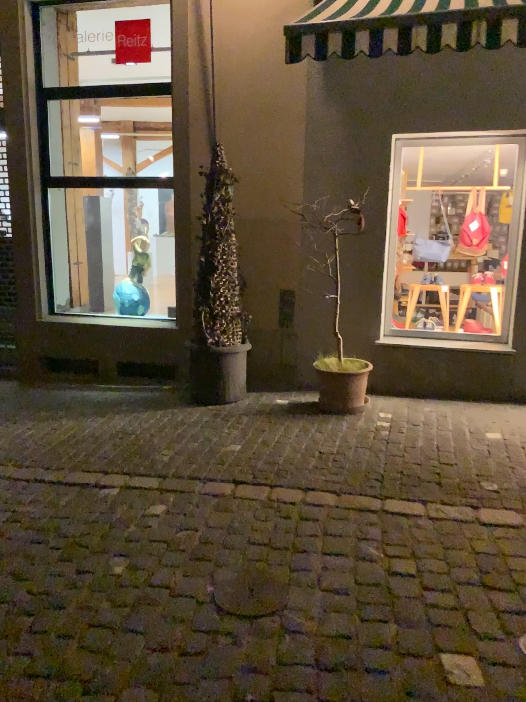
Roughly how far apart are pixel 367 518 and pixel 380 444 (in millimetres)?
1017

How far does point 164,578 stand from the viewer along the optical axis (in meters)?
2.54

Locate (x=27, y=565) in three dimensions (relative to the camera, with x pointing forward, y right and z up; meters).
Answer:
(2.68, -1.08, -1.02)

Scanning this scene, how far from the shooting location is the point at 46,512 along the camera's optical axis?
10.6 ft

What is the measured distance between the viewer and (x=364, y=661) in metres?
2.03

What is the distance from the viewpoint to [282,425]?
14.6 ft

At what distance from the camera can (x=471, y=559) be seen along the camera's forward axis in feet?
8.80

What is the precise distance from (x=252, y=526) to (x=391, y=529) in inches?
28.1

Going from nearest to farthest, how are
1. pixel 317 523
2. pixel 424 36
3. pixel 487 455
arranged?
pixel 317 523
pixel 424 36
pixel 487 455

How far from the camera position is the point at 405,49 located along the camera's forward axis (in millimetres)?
3561

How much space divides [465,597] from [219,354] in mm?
2955

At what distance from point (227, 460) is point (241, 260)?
186 cm

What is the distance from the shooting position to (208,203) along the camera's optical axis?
193 inches

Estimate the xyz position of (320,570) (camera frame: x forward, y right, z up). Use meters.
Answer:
(2.59, 0.26, -1.01)

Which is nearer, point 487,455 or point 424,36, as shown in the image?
point 424,36

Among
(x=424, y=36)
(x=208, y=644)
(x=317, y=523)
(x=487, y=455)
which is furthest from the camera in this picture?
(x=487, y=455)

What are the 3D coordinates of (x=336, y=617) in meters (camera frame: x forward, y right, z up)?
(2.26, 0.29, -1.06)

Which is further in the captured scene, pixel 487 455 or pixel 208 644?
pixel 487 455

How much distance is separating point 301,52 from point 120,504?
9.83 feet

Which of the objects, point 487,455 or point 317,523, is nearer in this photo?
point 317,523

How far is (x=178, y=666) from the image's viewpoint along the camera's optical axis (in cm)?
199

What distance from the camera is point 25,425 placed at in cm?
468

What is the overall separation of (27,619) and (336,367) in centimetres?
293
